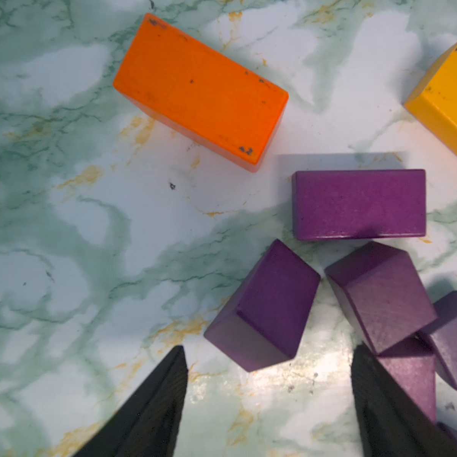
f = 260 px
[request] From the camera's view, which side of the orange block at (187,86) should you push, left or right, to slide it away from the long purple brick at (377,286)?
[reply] Right
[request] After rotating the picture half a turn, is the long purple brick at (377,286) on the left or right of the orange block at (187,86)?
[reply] Left
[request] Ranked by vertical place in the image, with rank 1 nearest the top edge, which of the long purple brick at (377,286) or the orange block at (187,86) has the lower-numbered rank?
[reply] The orange block
